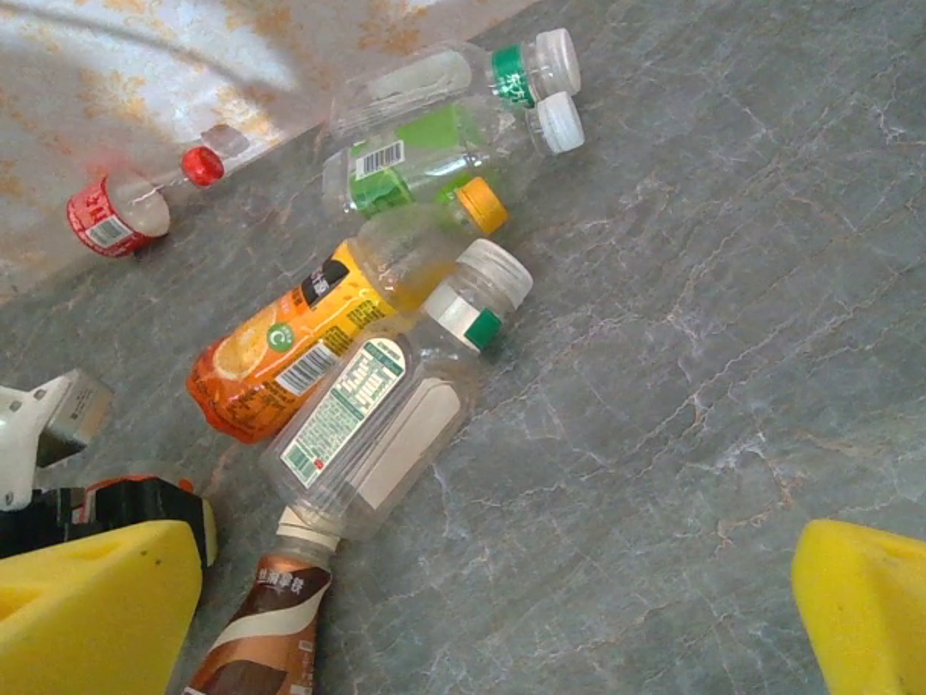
Q: Which is horizontally closer to the image's right edge, the orange juice bottle at (297, 343) or the green-banded bottle at (457, 72)?
A: the green-banded bottle
Q: After a vertical cut through the gripper's center, which piece, left or right, should I keep to hold on to the orange juice bottle at (297, 343)?
A: left
